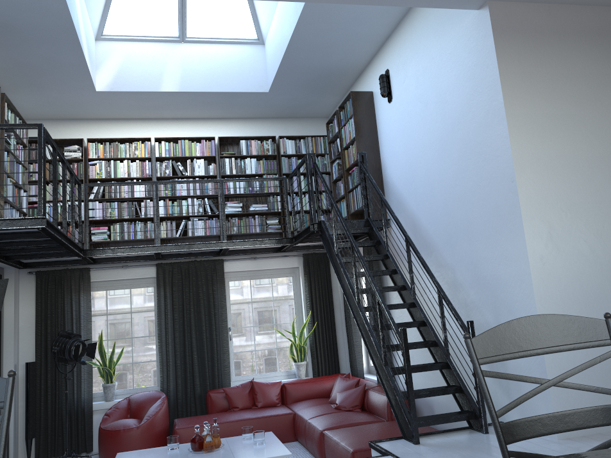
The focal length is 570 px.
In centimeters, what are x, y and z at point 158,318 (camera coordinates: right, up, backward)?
(-202, -122, -787)

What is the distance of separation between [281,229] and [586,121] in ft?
15.5

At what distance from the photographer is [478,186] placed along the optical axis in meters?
4.74

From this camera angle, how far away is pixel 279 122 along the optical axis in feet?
28.8

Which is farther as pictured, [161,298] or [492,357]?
[161,298]

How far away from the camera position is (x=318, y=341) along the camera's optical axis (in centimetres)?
828

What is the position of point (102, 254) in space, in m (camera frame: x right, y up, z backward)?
(-2.49, -0.31, -7.01)

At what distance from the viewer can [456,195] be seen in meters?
5.11

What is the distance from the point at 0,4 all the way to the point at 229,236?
4.11m

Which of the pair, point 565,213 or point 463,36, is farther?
point 463,36

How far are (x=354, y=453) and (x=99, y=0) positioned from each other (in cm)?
575

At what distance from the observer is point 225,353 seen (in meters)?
7.95

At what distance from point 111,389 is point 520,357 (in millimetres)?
7084

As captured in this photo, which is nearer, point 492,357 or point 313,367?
point 492,357

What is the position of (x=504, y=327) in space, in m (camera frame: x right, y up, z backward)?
(0.52, -0.26, -1.50)

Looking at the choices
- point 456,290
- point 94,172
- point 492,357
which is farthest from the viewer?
point 94,172

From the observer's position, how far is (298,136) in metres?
8.53

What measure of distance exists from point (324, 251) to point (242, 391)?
237cm

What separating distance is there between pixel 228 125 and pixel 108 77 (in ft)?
6.39

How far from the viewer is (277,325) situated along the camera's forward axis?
27.6 feet

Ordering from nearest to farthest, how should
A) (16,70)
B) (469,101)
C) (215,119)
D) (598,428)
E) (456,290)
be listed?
(598,428) < (469,101) < (456,290) < (16,70) < (215,119)

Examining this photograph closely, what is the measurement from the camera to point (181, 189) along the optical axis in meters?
8.01

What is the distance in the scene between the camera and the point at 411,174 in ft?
19.8
